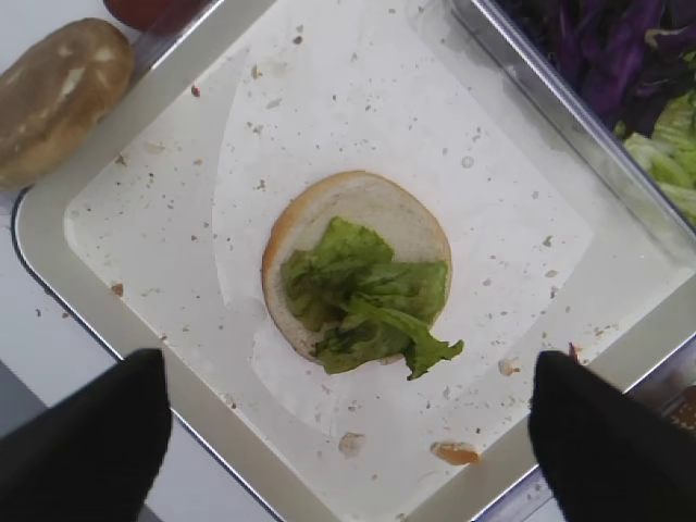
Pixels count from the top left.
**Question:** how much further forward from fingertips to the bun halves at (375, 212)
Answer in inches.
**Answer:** Looks like 5.4 inches.

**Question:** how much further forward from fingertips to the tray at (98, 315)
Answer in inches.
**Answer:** Looks like 4.8 inches.

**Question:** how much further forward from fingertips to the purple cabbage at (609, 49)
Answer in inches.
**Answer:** Looks like 5.9 inches.

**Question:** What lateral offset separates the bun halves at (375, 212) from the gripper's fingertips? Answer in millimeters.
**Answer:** It comes to 13 millimeters right.

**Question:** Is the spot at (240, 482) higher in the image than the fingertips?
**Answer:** No.

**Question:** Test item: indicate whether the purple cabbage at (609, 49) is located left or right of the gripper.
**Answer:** Right, judging by the image.

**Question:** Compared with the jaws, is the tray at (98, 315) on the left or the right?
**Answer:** Left, that's it.

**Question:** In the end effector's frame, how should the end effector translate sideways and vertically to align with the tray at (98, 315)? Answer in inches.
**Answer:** Move 4.6 inches left and 1.9 inches down.

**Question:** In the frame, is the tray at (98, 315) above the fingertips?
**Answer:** Yes.

